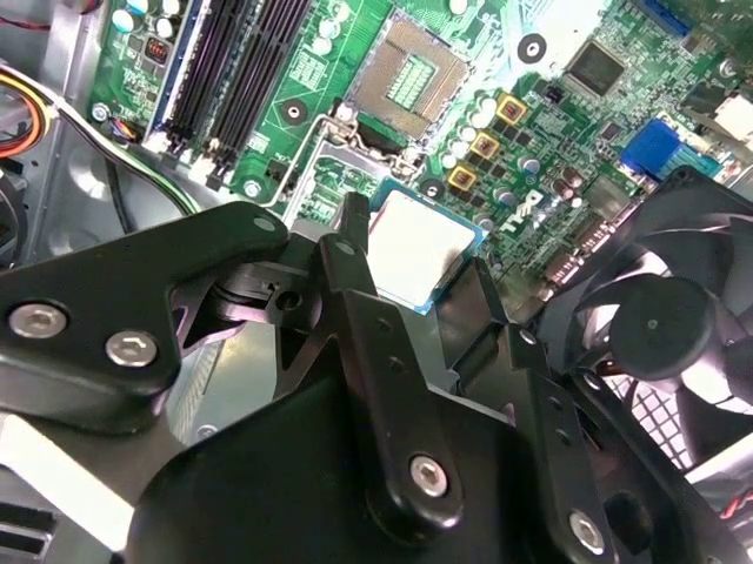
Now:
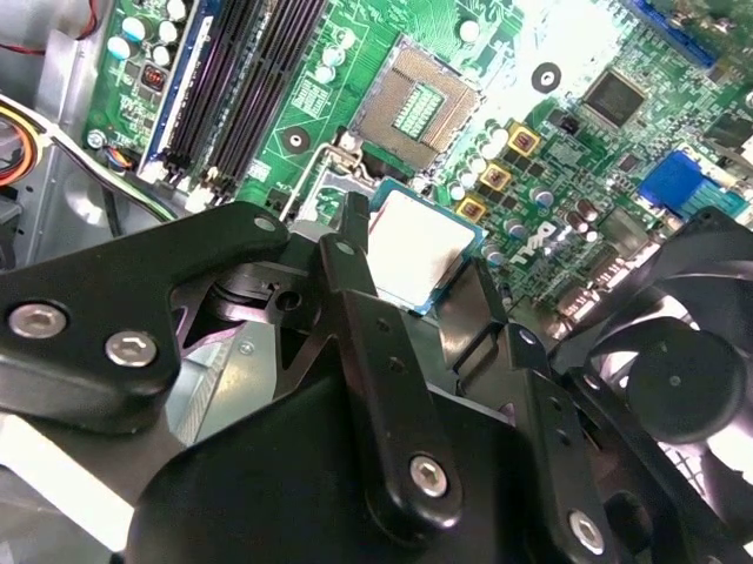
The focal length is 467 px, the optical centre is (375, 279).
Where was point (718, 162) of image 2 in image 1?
[694, 130]
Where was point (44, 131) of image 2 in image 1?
[51, 103]
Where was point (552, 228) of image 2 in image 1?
[539, 196]
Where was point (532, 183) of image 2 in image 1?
[520, 152]
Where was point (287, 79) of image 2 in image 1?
[285, 51]
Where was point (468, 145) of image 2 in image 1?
[459, 115]
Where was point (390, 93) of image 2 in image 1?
[383, 64]
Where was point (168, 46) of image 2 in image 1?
[171, 19]
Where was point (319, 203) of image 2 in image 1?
[317, 174]
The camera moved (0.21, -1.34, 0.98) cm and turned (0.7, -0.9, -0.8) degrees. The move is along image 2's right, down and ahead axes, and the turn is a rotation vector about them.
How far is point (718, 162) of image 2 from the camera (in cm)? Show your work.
In image 1: (694, 130)
Lens distortion: small
Without the rotation = (694, 130) rotated by (-0.7, 0.9, 0.8) degrees = (706, 139)
Parallax in y = 139 - 162 = -23 px
Pixels from centre = 139 - 279 = -140 px
Depth = (focal length * move down - pixels from centre * move ahead) / parallax = (467 * (-1.34) - (-140) * 0.98) / (-23) = (-625.78 - (-137.2)) / (-23) = -488.58 / (-23) = 21.2 cm
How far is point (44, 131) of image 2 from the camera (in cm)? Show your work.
In image 1: (51, 103)
Lens distortion: small
Without the rotation = (51, 103) rotated by (-0.7, 0.9, 0.8) degrees = (66, 107)
Parallax in y = 107 - 131 = -24 px
Pixels from centre = 107 - 279 = -172 px
Depth = (focal length * move down - pixels from centre * move ahead) / parallax = (467 * (-1.34) - (-172) * 0.98) / (-24) = (-625.78 - (-168.56)) / (-24) = -457.22 / (-24) = 19.1 cm
